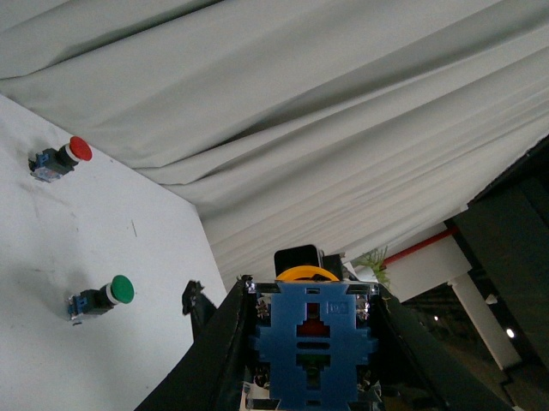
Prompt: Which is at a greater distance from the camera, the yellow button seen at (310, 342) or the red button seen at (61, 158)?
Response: the red button

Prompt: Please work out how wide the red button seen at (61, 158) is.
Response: 0.037 m

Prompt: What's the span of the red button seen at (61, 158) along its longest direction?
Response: 0.084 m

